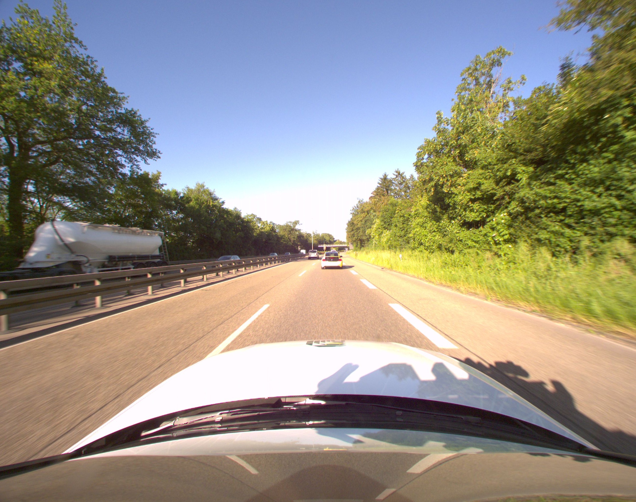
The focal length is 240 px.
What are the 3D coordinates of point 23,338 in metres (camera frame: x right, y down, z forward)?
(-5.42, 1.59, 4.32)

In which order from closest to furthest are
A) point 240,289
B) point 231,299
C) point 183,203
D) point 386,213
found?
point 231,299
point 240,289
point 386,213
point 183,203

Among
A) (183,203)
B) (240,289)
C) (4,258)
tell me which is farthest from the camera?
(183,203)

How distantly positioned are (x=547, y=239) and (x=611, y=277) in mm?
2653

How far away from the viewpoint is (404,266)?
588 inches

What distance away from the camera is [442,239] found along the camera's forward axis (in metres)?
15.3

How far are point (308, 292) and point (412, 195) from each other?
20.3 m

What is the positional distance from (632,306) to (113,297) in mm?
14950

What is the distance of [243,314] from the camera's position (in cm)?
581

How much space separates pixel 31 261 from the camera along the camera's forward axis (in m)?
11.8

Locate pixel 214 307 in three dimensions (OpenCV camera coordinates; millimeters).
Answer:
(-2991, 1576, 6598)

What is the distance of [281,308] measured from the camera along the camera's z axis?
6243mm

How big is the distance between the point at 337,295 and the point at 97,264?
16.7m

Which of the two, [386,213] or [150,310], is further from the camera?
[386,213]

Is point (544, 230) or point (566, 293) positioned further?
point (544, 230)

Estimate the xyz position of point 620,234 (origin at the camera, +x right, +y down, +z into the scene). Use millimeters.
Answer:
(8557, -414, 6837)

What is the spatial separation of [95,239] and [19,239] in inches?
148

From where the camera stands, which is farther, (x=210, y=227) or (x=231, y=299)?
(x=210, y=227)

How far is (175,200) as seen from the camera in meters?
40.4

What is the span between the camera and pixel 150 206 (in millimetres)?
30583

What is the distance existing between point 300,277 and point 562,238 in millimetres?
11051

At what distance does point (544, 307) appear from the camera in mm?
5475

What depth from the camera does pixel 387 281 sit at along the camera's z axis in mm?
11445
